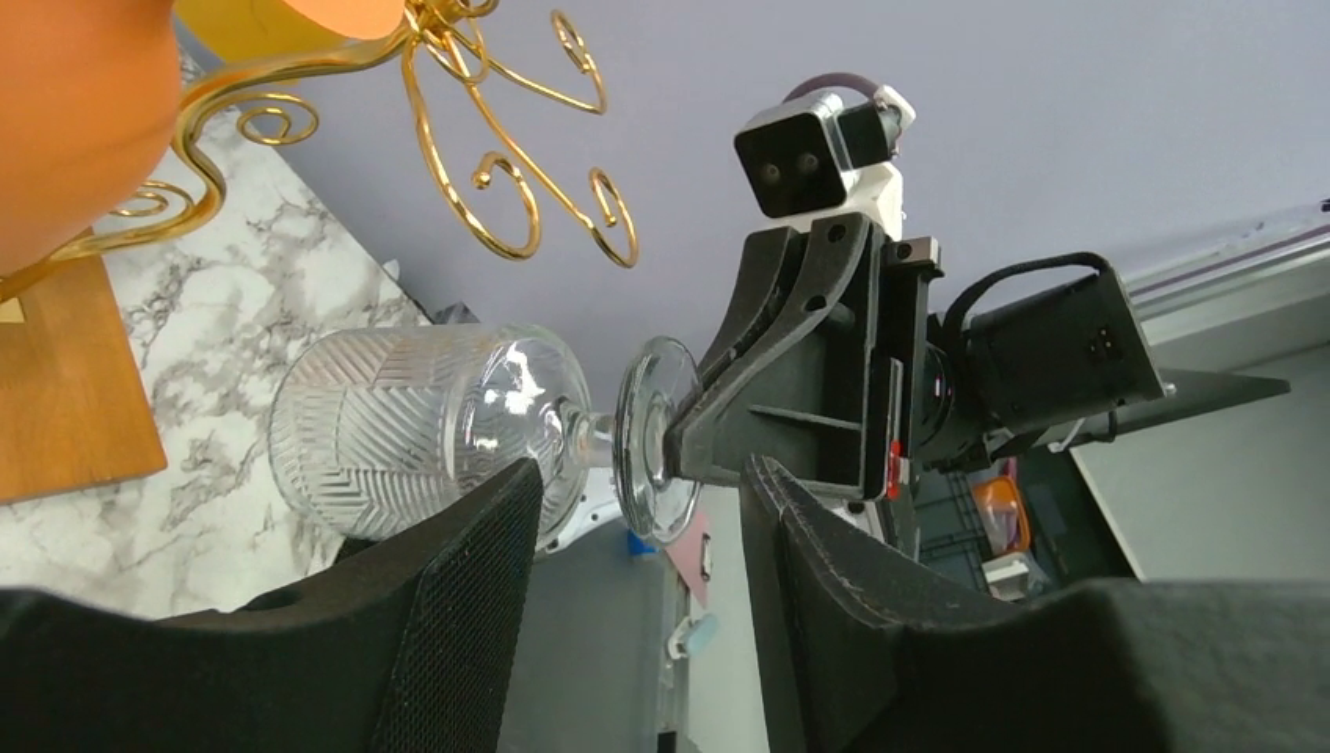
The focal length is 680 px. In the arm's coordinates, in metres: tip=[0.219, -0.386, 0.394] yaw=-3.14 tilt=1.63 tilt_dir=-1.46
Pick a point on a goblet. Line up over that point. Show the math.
Goblet: at (413, 407)
Spot straight below the gripper: left of the picture
Offset right in the picture ≈ -0.022 m (measured in the arm's xy plane; from this camera angle, the point appears right of the landing spot)
Offset up in the picture ≈ 0.028 m
Picture right, in the arm's axes = (cos(yaw), sin(yaw)) = (cos(-3.14), sin(-3.14)) = (-1.000, -0.002)
Picture up, in the arm's axes = (-sin(yaw), cos(yaw)) = (0.002, -1.000)
Move = offset right * picture right + offset up * picture up = -0.022 * (-1.000, -0.002) + 0.028 * (0.002, -1.000) = (0.022, -0.028) m
Goal = tip + move = (0.219, -0.386) + (0.022, -0.028) = (0.241, -0.414) m
Distance to move = sqrt(0.022^2 + (-0.028)^2) = 0.036 m
Lined up already (within 0.02 m)? 0.036 >= 0.02, so no
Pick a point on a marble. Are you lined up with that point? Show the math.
Marble: at (173, 542)
Spot straight below the gripper: left of the picture
Offset right in the picture ≈ 0.064 m
Offset up in the picture ≈ 0.146 m
Picture right, in the arm's axes = (cos(yaw), sin(yaw)) = (cos(-3.14), sin(-3.14)) = (-1.000, -0.002)
Picture up, in the arm's axes = (-sin(yaw), cos(yaw)) = (0.002, -1.000)
Move = offset right * picture right + offset up * picture up = 0.064 * (-1.000, -0.002) + 0.146 * (0.002, -1.000) = (-0.064, -0.146) m
Goal = tip + move = (0.219, -0.386) + (-0.064, -0.146) = (0.155, -0.532) m
Distance to move = sqrt((-0.064)^2 + (-0.146)^2) = 0.159 m
Lined up (within 0.02 m)? 0.159 >= 0.02, so no
